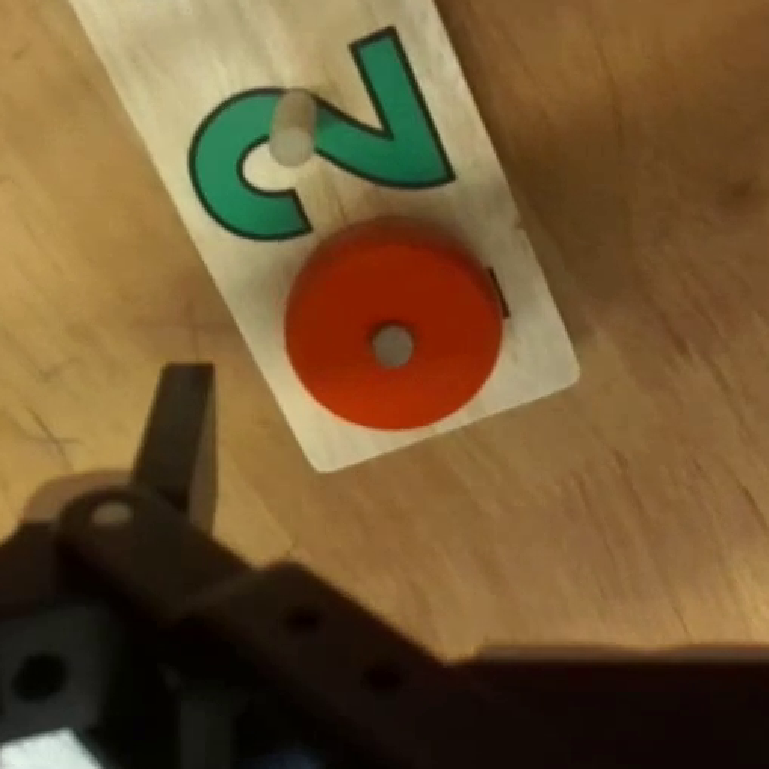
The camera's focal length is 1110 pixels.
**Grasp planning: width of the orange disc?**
0.035 meters

